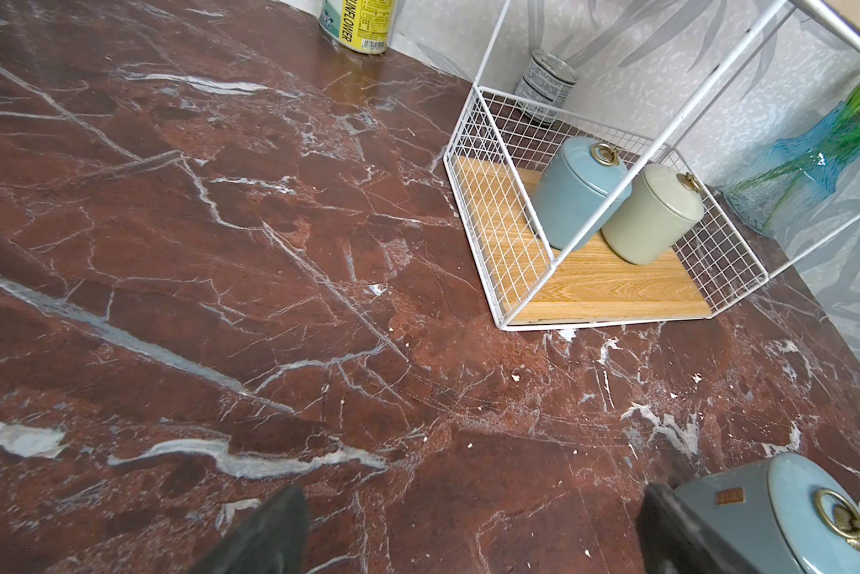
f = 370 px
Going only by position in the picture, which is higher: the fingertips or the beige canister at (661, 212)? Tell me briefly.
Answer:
In the picture, the beige canister at (661, 212) appears higher than the fingertips.
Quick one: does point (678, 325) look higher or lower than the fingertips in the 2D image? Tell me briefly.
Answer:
In the 2D image, point (678, 325) appears higher than the fingertips.
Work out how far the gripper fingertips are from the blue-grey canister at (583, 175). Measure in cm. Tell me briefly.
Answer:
The blue-grey canister at (583, 175) is 28.2 cm away.
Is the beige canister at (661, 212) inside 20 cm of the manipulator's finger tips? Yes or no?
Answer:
No
